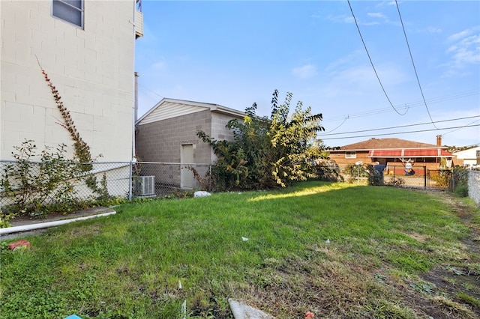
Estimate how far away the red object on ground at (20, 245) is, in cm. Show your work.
Edge pixels: (8, 246), (29, 242)
Actual size ≈ 27.9 cm
Size in pixels = sqrt((29 - 8)^2 + (246 - 242)^2) = 21 px
Focal length ≈ 210 px
Depth = focal length * actual size / size in pixels = 210 * 27.9 / 21 = 279.0 cm
